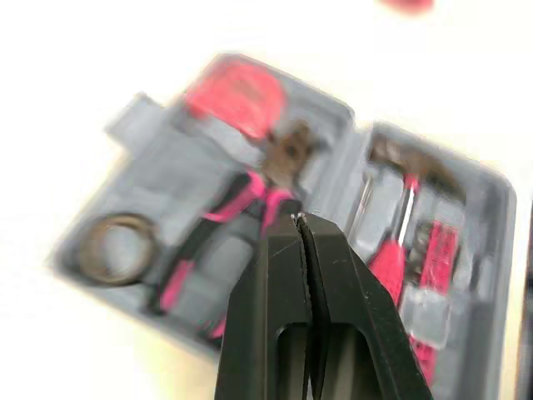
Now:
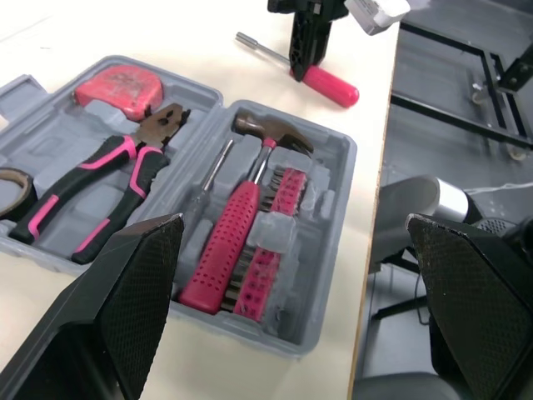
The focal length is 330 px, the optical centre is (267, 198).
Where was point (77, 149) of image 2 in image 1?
[198, 187]
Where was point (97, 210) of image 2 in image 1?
[225, 270]
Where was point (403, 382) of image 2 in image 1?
out of view
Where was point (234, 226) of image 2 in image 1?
hidden
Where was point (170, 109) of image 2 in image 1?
[296, 132]
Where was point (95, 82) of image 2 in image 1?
[210, 92]
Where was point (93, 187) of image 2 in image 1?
[220, 242]
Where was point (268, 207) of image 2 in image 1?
[417, 279]
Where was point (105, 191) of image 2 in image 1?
[233, 245]
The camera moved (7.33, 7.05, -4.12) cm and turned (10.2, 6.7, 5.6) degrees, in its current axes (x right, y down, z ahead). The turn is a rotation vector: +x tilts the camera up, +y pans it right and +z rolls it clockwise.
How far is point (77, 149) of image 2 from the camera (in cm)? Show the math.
Same point in image 1: (198, 187)
Lens distortion: small
Corrected for the turn = (198, 187) rotated by (-10.2, -6.7, -5.6) degrees = (158, 256)
Disparity in y = 256 − 149 = 107 px
Pixels from centre = 256 − 198 = 58 px
Depth = (focal length × move down − pixels from centre × move ahead) / disparity = (330 × 7.05 − 58 × (-4.12)) / 107 = (2326.5 − (-238.96)) / 107 = 2565.46 / 107 = 24.0 cm
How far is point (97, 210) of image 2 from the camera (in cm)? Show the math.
Same point in image 1: (225, 270)
Lens distortion: small
Corrected for the turn = (225, 270) rotated by (-10.2, -6.7, -5.6) degrees = (192, 343)
Disparity in y = 343 − 210 = 133 px
Pixels from centre = 343 − 198 = 145 px
Depth = (focal length × move down − pixels from centre × move ahead) / disparity = (330 × 7.05 − 145 × (-4.12)) / 133 = (2326.5 − (-597.4)) / 133 = 2923.9 / 133 = 22.0 cm
